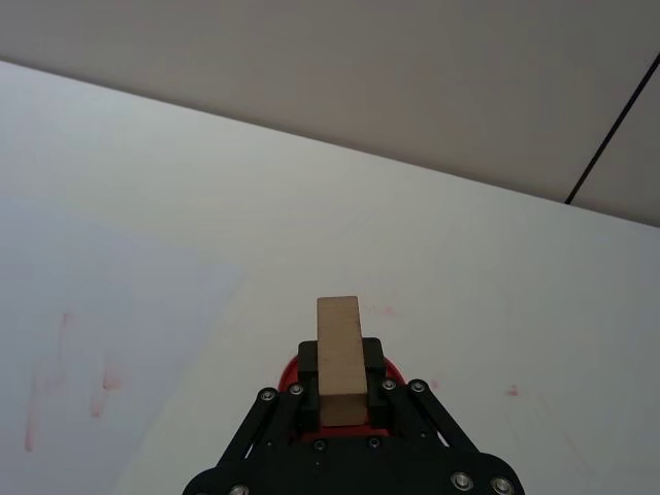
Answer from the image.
Give the depth of point (180, 163) relative to the camera. -> 35.0 cm.
Which is farther out, the stamp seen at (340, 352) or point (37, 359)? -> Point (37, 359).
Camera distance of point (183, 300)? -> 24.9 cm.
